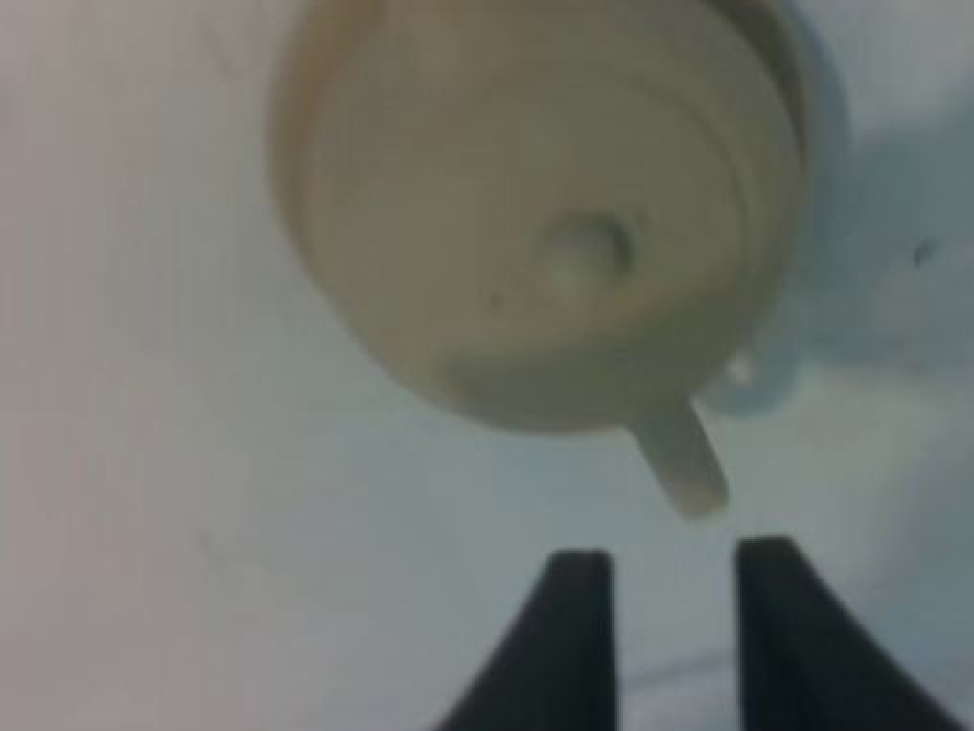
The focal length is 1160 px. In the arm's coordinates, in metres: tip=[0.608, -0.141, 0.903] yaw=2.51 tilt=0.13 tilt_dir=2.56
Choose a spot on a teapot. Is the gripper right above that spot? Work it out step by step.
Teapot: at (547, 202)
Going straight down, the gripper lands at: (560, 311)
Gap right in the image ≈ -0.002 m
Gap up in the image ≈ 0.017 m
Image right, in the arm's axes = (cos(yaw), sin(yaw)) = (cos(2.51), sin(2.51)) = (-0.807, 0.590)
Image up, in the arm's axes = (-sin(yaw), cos(yaw)) = (-0.590, -0.807)
Move = gap right · image right + gap up · image up = -0.002 · (-0.807, 0.590) + 0.017 · (-0.590, -0.807) = (-0.008, -0.015) m
New position = tip + move = (0.608, -0.141) + (-0.008, -0.015) = (0.600, -0.156) m
Length of the move = √((-0.008)² + (-0.015)²) = 0.017 m
Lined up (within 0.02 m)? 0.017 < 0.02, so yes
